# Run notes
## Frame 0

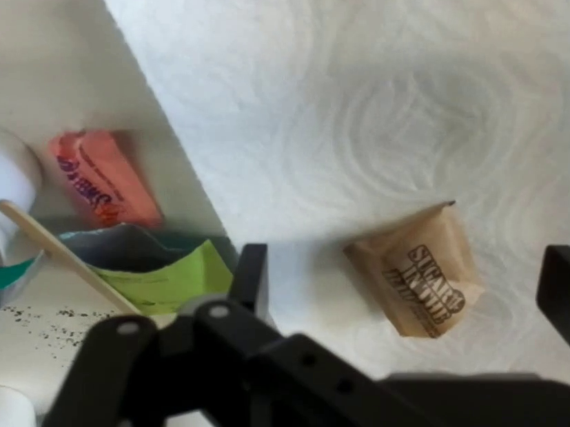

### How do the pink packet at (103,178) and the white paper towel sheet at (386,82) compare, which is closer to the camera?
the white paper towel sheet

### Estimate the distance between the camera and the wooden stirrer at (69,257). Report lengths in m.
0.179 m

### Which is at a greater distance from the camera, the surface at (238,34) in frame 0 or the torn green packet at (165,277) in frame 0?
the torn green packet at (165,277) in frame 0

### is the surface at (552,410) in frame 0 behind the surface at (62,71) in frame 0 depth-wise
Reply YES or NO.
NO

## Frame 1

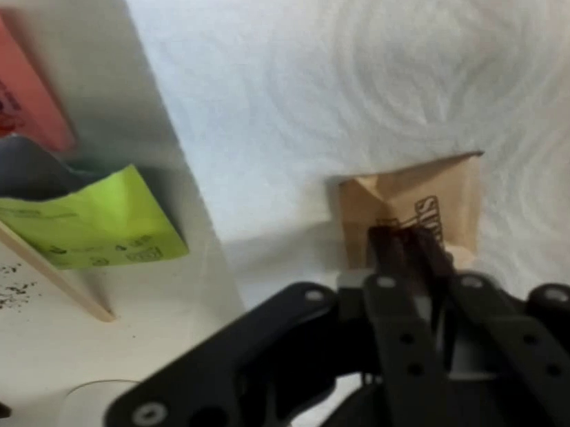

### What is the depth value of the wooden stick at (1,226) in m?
0.154 m

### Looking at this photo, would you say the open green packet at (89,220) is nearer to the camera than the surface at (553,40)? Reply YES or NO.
NO

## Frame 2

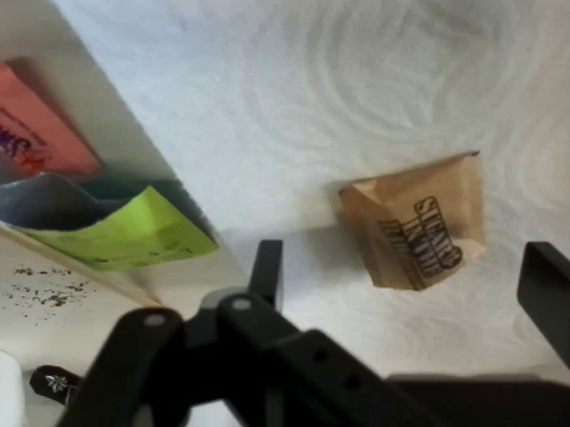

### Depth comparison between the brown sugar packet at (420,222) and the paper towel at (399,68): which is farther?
the brown sugar packet

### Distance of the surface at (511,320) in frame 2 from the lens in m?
0.227 m

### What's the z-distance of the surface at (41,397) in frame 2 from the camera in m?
0.326 m

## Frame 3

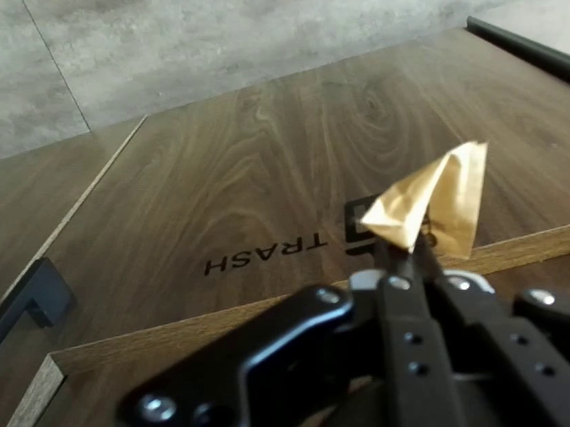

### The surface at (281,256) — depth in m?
0.324 m

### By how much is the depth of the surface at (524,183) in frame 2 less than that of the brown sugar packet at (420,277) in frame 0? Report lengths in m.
0.034 m

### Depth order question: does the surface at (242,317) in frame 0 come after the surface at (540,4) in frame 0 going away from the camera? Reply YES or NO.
NO

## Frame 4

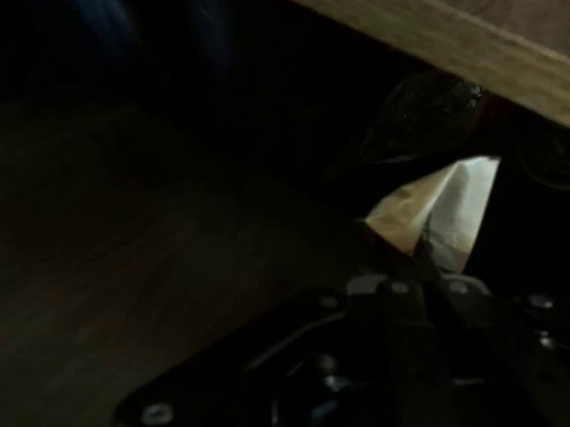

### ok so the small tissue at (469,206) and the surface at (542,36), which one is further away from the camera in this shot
the small tissue at (469,206)

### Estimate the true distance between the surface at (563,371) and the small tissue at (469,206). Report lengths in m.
0.067 m

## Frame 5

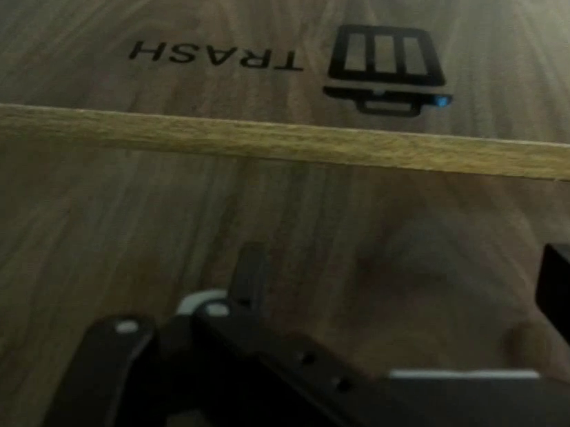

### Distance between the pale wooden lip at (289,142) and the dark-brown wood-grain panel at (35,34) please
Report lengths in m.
0.146 m

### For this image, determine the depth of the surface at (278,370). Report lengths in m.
0.088 m

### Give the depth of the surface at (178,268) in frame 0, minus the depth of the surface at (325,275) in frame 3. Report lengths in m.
-0.104 m

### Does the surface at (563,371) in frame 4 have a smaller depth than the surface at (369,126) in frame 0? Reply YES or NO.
YES

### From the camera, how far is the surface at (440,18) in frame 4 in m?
0.114 m

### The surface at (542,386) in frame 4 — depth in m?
0.082 m

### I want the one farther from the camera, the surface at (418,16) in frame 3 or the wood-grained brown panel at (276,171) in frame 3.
the surface at (418,16) in frame 3

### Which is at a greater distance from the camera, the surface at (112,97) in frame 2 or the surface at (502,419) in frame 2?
the surface at (112,97) in frame 2

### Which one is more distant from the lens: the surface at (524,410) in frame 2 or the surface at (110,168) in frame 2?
the surface at (110,168) in frame 2

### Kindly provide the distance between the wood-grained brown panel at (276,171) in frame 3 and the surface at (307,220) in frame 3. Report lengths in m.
0.105 m

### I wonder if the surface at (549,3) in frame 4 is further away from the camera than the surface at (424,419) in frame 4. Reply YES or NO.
YES

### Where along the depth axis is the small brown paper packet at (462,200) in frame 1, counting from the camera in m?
0.158 m

